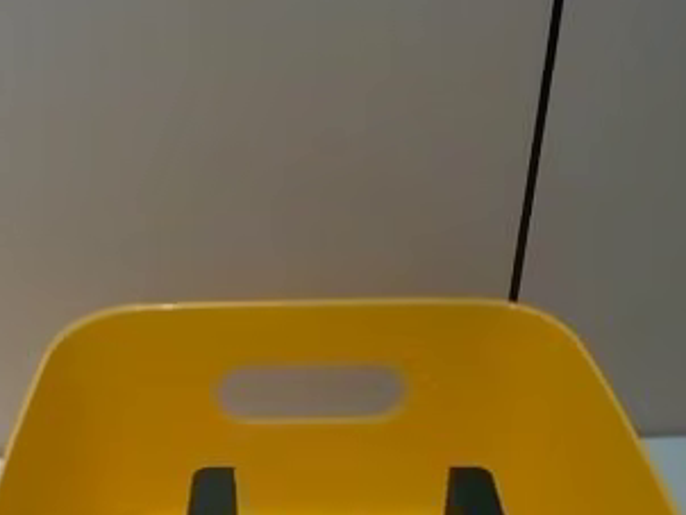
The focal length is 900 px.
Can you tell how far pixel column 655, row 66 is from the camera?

Pixel column 655, row 66 sits about 36.8cm away.

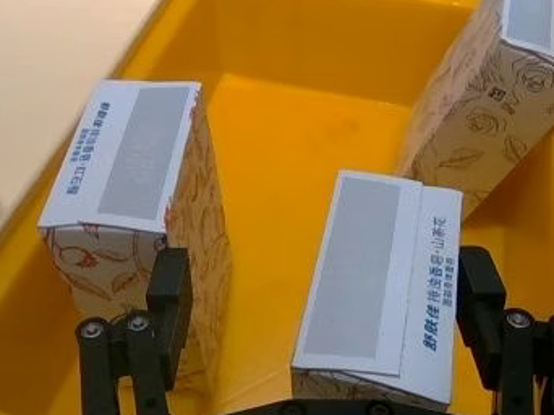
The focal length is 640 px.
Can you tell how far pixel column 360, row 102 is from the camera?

Pixel column 360, row 102 sits about 34.2cm away.

